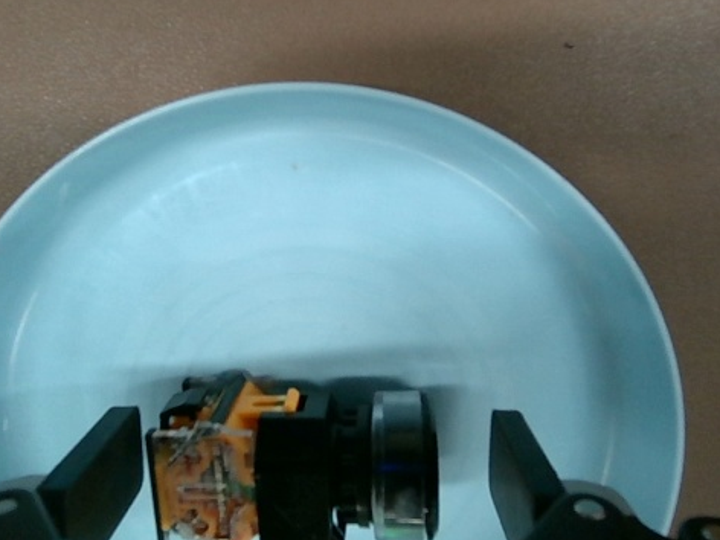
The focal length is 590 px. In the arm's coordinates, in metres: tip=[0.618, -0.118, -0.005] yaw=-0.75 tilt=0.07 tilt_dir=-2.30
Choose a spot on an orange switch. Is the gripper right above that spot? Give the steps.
Orange switch: at (295, 472)
Going straight down, the gripper lands at: (315, 442)
Gap right in the picture ≈ -0.002 m
Gap up in the picture ≈ 0.010 m, after correcting for the viewing angle (in raw pixels, the point is below the landing spot)
Picture right, in the arm's axes = (cos(yaw), sin(yaw)) = (cos(-0.75), sin(-0.75)) = (0.732, -0.682)
Picture up, in the arm's axes = (-sin(yaw), cos(yaw)) = (0.682, 0.732)
Move = gap right · picture right + gap up · picture up = -0.002 · (0.732, -0.682) + 0.010 · (0.682, 0.732) = (0.005, 0.009) m
Target = tip + move = (0.618, -0.118) + (0.005, 0.009) = (0.623, -0.109) m
Distance to move = √(0.005² + 0.009²) = 0.010 m
Lined up (within 0.02 m)? 0.010 < 0.02, so yes
